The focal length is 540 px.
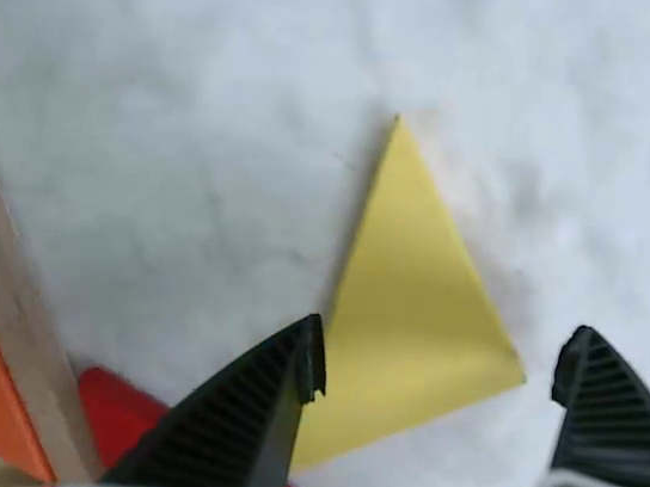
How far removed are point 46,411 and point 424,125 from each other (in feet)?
0.380

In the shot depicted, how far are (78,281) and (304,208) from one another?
60mm

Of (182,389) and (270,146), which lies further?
(182,389)

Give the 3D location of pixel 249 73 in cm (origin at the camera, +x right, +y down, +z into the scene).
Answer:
(-1.6, -3.5, 11.3)

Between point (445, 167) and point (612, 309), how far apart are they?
0.168 ft

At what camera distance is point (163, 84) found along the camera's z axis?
116 millimetres

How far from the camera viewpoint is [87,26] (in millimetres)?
114

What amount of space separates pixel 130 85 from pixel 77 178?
2.6 cm

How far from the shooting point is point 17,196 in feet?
0.421

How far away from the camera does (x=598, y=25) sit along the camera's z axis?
0.102m

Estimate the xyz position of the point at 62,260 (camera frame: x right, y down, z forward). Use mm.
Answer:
(-63, 4, 134)

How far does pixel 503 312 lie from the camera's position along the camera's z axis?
12.6 cm

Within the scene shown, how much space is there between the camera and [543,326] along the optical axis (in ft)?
0.413

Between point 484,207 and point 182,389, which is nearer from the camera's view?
point 484,207

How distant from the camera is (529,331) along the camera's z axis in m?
0.127

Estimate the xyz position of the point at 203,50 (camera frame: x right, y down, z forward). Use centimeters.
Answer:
(-2.5, -4.0, 11.3)

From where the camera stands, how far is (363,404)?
4.99 inches

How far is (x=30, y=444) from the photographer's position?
0.141 m

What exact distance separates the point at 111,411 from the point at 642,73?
142 mm

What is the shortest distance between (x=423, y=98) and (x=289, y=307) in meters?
0.057
